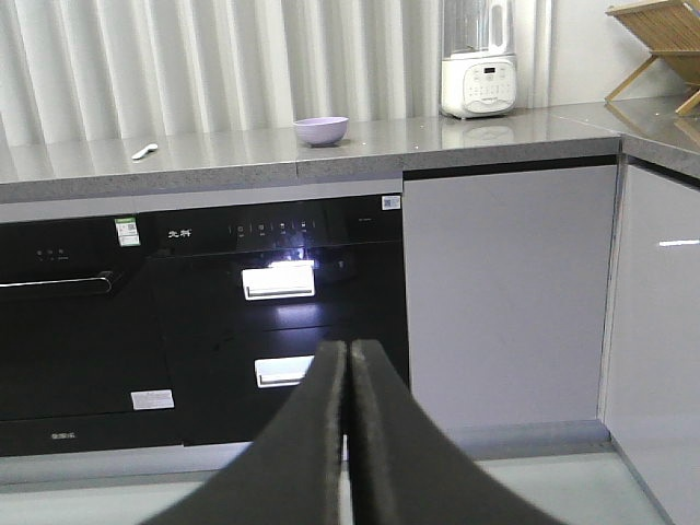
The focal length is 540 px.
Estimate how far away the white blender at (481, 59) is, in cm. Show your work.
True size ≈ 20.7 cm
Endpoints: (442, 59), (515, 59)
Size in the image = 515 - 442 = 73 px
Distance from the camera = focal length · true size / size in the image = 540 · 20.7 / 73 = 153.1 cm
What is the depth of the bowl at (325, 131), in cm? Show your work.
True size ≈ 11.5 cm
Endpoints: (296, 131), (345, 131)
Size in the image = 345 - 296 = 49 px
Distance from the camera = focal length · true size / size in the image = 540 · 11.5 / 49 = 126.7 cm
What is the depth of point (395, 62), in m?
1.721
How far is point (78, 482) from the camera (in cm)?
147.8
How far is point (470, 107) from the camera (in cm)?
154.9
